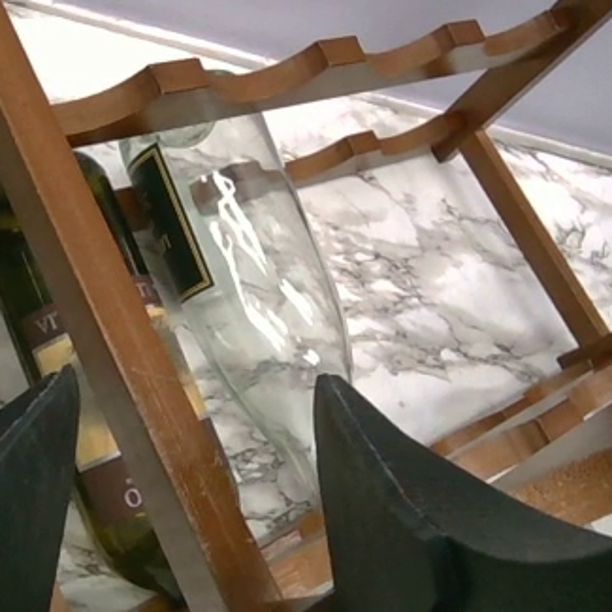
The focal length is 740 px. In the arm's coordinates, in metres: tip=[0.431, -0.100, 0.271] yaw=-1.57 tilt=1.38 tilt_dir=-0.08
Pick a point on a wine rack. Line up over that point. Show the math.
Wine rack: pixel (601, 437)
Where the gripper would land: (183, 402)
Gap right in the picture ≈ 0.120 m
Gap up in the picture ≈ 0.007 m (measured parallel to the ground, though from here the point appears below the landing spot)
Picture right, in the arm's axes = (cos(yaw), sin(yaw)) = (cos(-1.57), sin(-1.57)) = (0.001, -1.000)
Picture up, in the arm's axes = (-sin(yaw), cos(yaw)) = (1.000, 0.001)
Move = gap right × picture right + gap up × picture up = 0.120 × (0.001, -1.000) + 0.007 × (1.000, 0.001) = (0.007, -0.120) m
Target = tip + move = (0.431, -0.100) + (0.007, -0.120) = (0.438, -0.220) m
Length of the move = √(0.007² + (-0.120)²) = 0.120 m
Lined up already (within 0.02 m)? 0.120 ≥ 0.02, so no
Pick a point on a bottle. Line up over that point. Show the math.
Bottle: pixel (245, 270)
Where the gripper would land: (183, 402)
Gap right in the picture ≈ 0.088 m
Gap up in the picture ≈ 0.141 m
Picture right, in the arm's axes = (cos(yaw), sin(yaw)) = (cos(-1.57), sin(-1.57)) = (0.001, -1.000)
Picture up, in the arm's axes = (-sin(yaw), cos(yaw)) = (1.000, 0.001)
Move = gap right × picture right + gap up × picture up = 0.088 × (0.001, -1.000) + 0.141 × (1.000, 0.001) = (0.141, -0.088) m
Target = tip + move = (0.431, -0.100) + (0.141, -0.088) = (0.572, -0.188) m
Length of the move = √(0.141² + (-0.088)²) = 0.166 m
Lined up already (within 0.02 m)? 0.166 ≥ 0.02, so no
